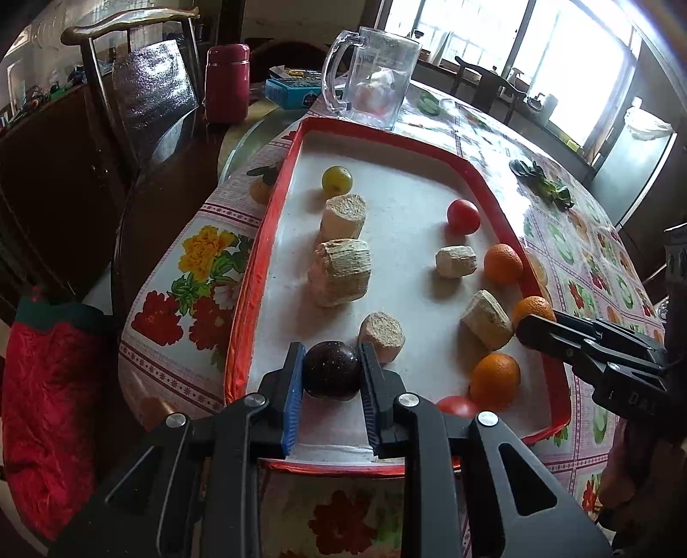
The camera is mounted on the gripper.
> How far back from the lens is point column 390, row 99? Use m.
0.275
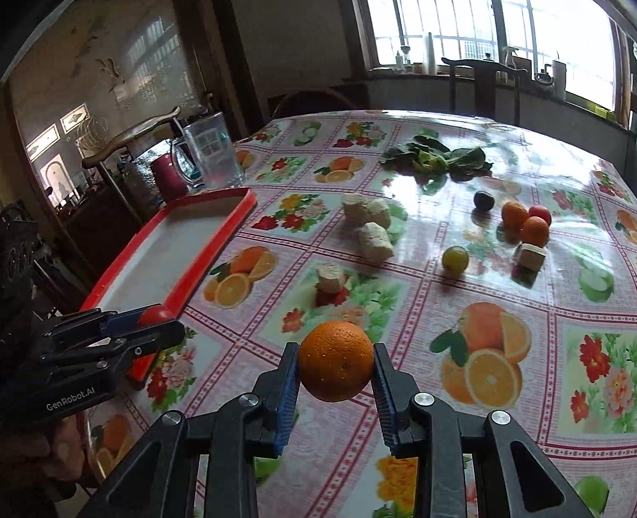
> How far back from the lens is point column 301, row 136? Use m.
0.532
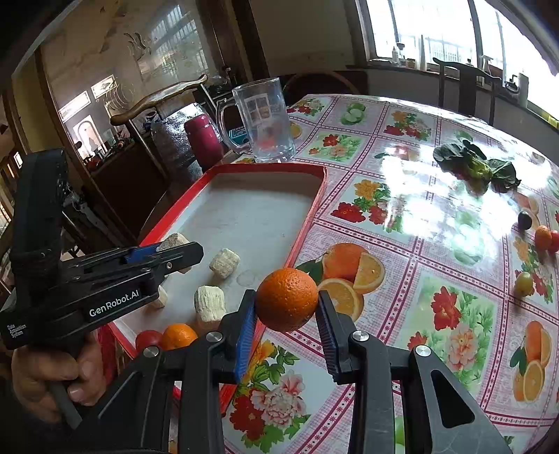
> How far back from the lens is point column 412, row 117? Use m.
0.342
